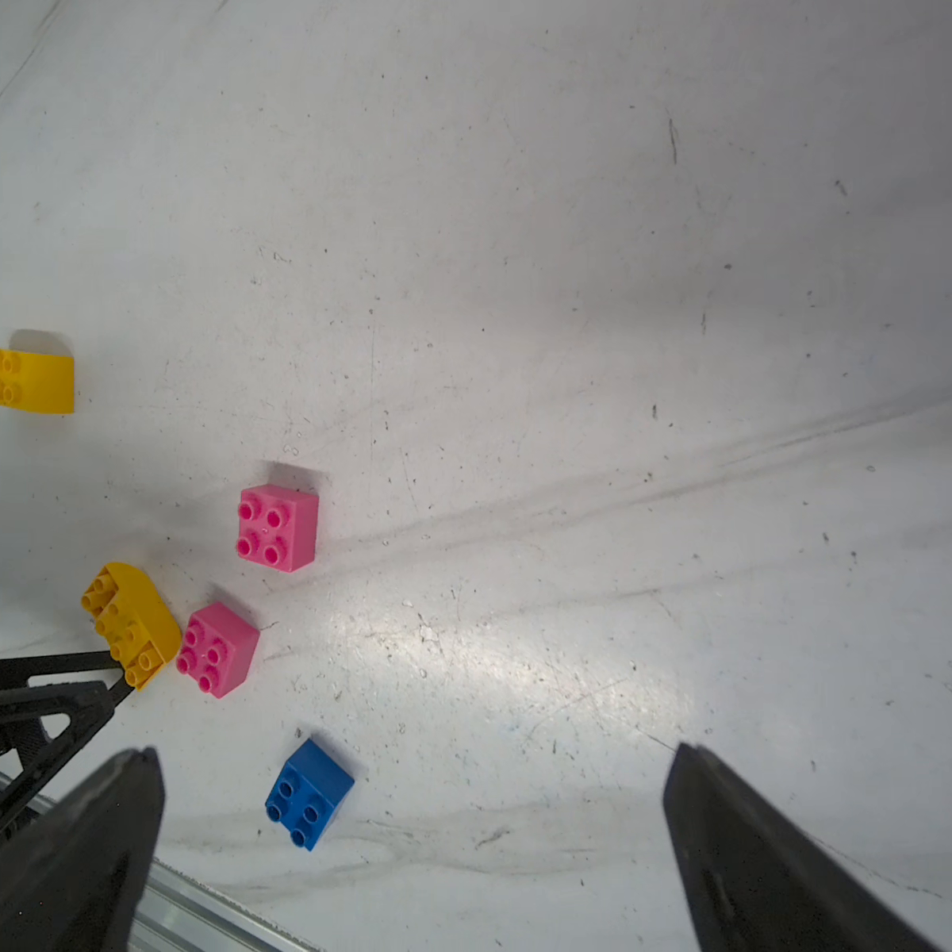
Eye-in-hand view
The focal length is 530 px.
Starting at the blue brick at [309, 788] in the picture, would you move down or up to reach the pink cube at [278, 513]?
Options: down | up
up

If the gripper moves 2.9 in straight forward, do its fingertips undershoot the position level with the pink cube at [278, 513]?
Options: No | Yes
Yes

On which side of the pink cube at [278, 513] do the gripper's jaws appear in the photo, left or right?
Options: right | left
right

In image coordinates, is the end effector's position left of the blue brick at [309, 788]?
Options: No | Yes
No

